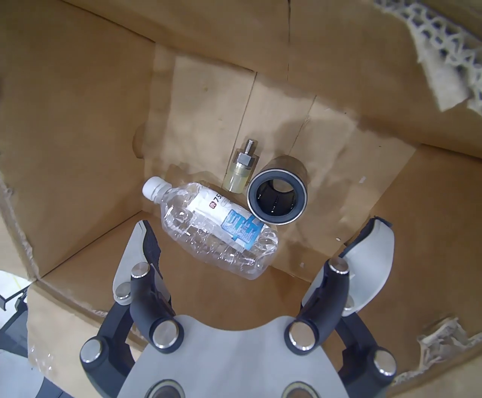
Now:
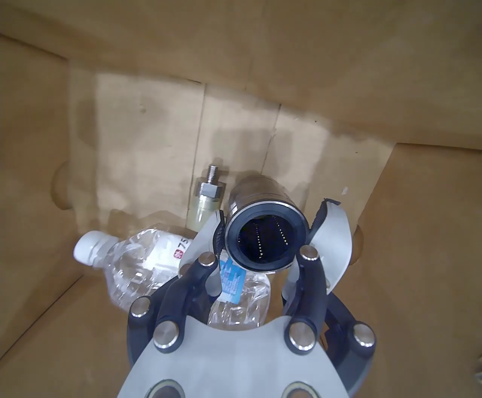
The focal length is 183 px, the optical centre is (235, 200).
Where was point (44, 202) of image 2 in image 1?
[127, 148]
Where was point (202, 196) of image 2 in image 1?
[238, 163]
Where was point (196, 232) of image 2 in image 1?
[228, 192]
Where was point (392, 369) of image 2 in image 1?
hidden
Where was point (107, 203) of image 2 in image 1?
[168, 158]
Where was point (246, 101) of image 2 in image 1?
[287, 90]
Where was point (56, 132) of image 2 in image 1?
[141, 98]
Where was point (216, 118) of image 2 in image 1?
[260, 102]
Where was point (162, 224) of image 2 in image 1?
[204, 181]
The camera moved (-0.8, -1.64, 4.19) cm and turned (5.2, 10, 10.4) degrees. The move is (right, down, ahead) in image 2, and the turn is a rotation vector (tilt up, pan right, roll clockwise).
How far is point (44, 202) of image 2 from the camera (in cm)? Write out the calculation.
In image 1: (127, 148)
Lens distortion: too large to triangulate
Estimated depth ≈ 14.7 cm
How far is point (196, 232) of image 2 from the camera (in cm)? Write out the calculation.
In image 1: (228, 192)
Lens distortion: small
Without the rotation = (228, 192) rotated by (-5.2, -10, -10.4) degrees = (196, 213)
Parallax in y = 213 - 232 = -19 px
Pixels from centre = 213 - 200 = 13 px
Depth = (focal length · move down - pixels from centre · move ahead) / parallax = (183 · (-1.64) - 13 · 4.19) / (-19) = (-300.12 - 54.47) / (-19) = -354.59 / (-19) = 18.7 cm
